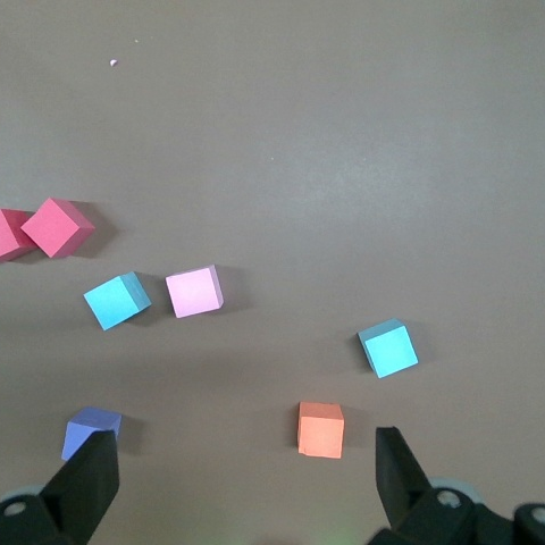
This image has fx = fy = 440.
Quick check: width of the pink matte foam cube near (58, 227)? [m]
Approximately 0.072 m.
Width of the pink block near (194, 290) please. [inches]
Approximately 2.7 in.
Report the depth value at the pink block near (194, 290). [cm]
Approximately 61.3 cm.
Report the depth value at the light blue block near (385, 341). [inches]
Approximately 24.3 in.
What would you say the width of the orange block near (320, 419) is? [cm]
Approximately 6.4 cm.
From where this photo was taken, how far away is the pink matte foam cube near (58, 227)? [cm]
Approximately 60.8 cm.
